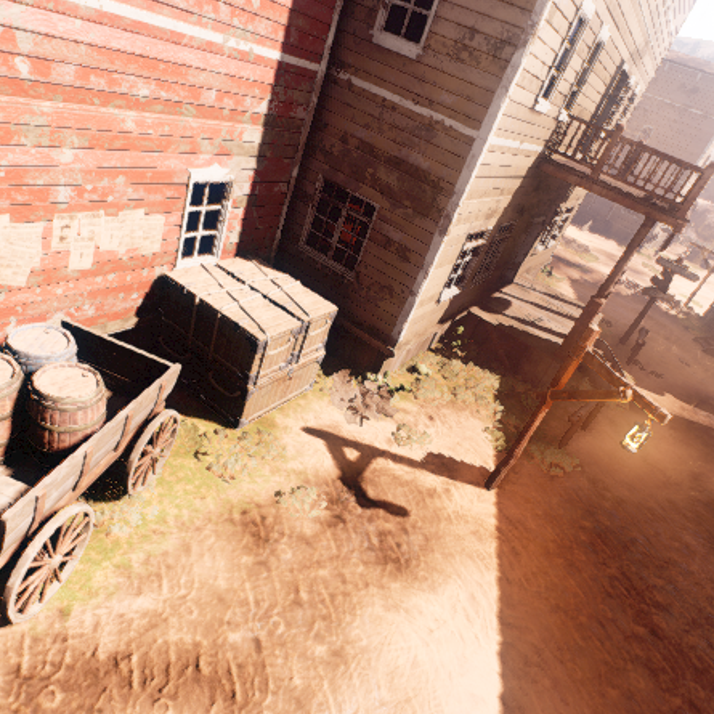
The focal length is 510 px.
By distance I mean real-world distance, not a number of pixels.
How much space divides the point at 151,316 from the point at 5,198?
2.87 m

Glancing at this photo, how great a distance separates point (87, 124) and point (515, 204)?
8.92m

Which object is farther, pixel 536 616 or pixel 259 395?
pixel 259 395

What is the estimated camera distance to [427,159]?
341 inches

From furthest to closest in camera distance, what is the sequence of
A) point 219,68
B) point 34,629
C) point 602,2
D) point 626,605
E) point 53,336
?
1. point 602,2
2. point 626,605
3. point 219,68
4. point 53,336
5. point 34,629

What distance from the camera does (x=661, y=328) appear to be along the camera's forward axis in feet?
72.6

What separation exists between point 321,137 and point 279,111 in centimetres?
137

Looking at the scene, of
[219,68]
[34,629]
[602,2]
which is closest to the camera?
[34,629]

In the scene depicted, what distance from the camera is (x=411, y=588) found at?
22.3ft

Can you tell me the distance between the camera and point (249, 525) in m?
6.77

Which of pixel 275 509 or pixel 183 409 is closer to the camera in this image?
pixel 275 509

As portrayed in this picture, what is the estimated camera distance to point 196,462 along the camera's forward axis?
7370mm

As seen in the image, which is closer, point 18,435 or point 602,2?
point 18,435

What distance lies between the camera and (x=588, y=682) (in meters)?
6.47

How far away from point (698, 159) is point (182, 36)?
38340 millimetres

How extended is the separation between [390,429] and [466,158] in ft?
15.9

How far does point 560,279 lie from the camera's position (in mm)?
22729

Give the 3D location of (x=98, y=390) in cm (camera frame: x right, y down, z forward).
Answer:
(-256, 34, 510)

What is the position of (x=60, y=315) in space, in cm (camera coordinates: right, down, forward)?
(-371, -52, 647)

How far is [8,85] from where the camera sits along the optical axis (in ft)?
16.8

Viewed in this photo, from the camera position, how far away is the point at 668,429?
1370cm

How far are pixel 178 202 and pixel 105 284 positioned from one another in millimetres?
1588

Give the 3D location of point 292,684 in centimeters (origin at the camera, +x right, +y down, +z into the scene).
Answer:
(-67, 345, 531)
